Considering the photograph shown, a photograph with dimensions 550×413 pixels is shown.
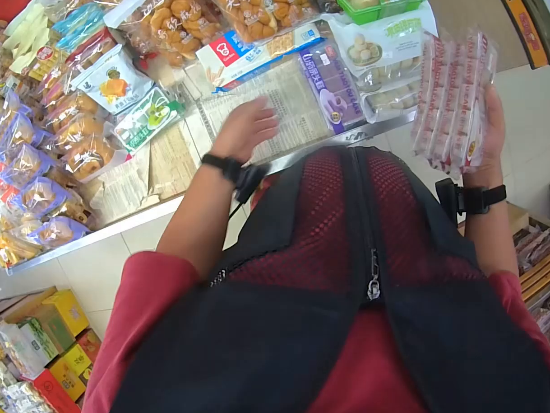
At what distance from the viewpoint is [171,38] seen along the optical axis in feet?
1.426

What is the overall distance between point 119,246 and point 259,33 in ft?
4.896

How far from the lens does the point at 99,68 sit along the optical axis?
1.427 ft

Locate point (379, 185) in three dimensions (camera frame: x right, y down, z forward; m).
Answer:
(0.108, -0.020, 0.270)

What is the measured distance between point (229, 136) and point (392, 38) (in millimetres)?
329

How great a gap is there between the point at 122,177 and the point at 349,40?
599 millimetres

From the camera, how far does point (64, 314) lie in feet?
4.591

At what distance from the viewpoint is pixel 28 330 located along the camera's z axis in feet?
3.640

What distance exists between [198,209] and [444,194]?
1.195 feet

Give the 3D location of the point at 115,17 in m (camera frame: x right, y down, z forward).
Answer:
(-0.287, -0.356, 0.364)

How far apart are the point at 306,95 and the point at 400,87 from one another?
191 millimetres

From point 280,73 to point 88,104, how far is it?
1.462ft

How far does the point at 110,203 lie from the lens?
64.2 cm

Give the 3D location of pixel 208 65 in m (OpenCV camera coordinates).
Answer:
(-0.123, -0.275, 0.480)

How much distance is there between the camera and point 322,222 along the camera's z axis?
0.826ft

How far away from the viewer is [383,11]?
34.8 cm

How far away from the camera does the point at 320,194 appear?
10.93 inches

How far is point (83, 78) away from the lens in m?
0.443
